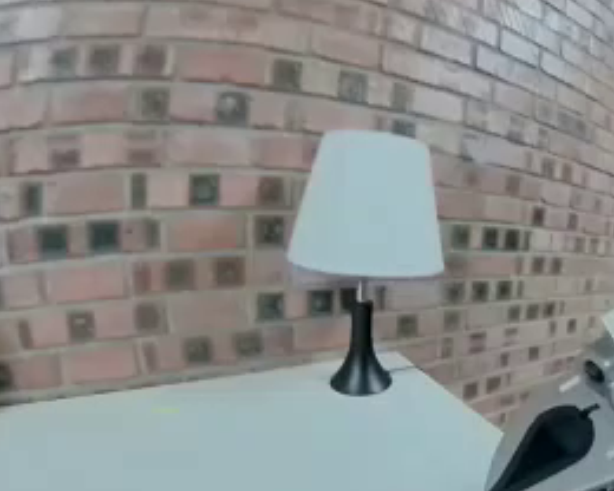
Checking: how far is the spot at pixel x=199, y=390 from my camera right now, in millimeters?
538 mm

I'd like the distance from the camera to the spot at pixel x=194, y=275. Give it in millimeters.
562 mm

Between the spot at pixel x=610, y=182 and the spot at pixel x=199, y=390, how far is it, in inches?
42.2 in

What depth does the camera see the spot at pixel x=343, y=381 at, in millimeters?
509 mm

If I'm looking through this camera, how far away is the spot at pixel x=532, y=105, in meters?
0.660 m

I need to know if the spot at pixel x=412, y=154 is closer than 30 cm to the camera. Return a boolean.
false

